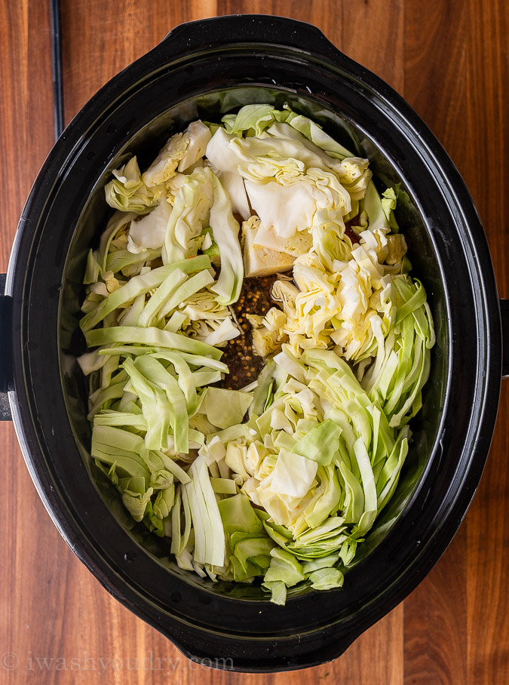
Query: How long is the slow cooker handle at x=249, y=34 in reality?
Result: It's about 94 mm long.
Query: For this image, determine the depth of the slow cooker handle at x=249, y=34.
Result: Roughly 382 mm from the viewpoint.
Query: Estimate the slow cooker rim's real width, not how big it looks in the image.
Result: About 253 mm, judging by the image.
